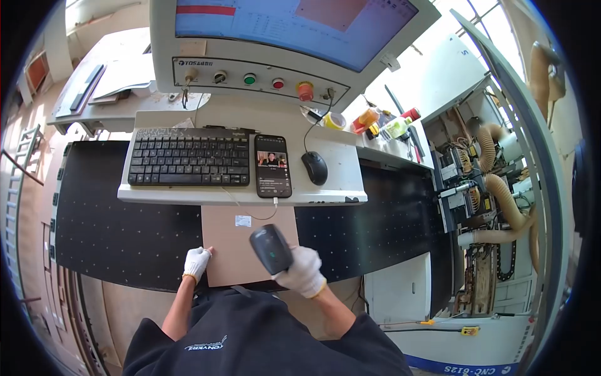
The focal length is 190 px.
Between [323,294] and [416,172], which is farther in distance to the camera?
[416,172]

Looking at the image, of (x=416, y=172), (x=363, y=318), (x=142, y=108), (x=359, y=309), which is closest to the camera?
(x=363, y=318)

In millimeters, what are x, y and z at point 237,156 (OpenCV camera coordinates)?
(-123, -70, 413)

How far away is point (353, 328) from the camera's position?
380 mm

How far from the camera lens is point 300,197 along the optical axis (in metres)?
0.452

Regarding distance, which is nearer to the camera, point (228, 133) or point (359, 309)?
point (228, 133)

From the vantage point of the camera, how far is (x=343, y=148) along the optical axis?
0.566 meters

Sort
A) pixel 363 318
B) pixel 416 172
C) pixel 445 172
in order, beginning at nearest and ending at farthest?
pixel 363 318 < pixel 445 172 < pixel 416 172

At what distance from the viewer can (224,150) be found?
0.404 m

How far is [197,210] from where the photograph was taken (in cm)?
64.1

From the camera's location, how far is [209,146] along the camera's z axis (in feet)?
1.293

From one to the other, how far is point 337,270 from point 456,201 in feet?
3.629

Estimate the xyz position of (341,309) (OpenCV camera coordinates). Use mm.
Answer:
(118, 296, 392)

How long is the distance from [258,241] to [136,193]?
0.279 m

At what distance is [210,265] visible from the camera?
0.563 meters

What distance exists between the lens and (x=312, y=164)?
479 millimetres

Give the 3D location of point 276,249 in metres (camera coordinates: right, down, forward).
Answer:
(-0.031, 0.116, 0.348)

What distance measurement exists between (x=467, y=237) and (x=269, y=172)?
1.642m

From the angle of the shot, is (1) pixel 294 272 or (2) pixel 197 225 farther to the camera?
(2) pixel 197 225

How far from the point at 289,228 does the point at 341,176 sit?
0.328m

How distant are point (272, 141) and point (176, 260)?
536 millimetres

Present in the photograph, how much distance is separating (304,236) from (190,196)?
52.8 cm

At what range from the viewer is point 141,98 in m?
0.503
